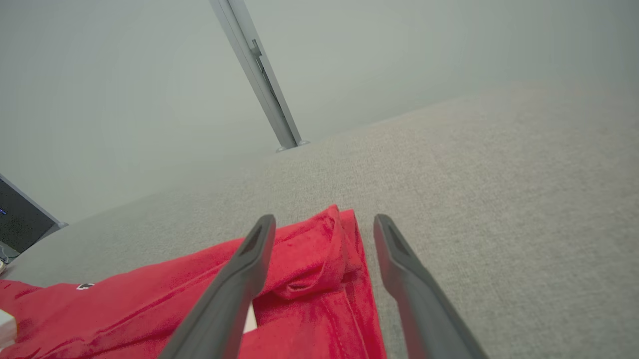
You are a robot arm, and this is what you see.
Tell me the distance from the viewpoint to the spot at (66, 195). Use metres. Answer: About 0.858 metres.
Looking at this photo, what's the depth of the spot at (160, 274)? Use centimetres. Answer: About 18.2 centimetres.
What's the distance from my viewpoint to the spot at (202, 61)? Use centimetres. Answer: About 58.3 centimetres.
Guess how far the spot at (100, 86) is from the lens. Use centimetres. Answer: About 62.2 centimetres.
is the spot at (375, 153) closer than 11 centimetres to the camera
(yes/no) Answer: No.
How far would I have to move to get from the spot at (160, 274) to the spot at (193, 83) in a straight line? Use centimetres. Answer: About 59.4 centimetres.
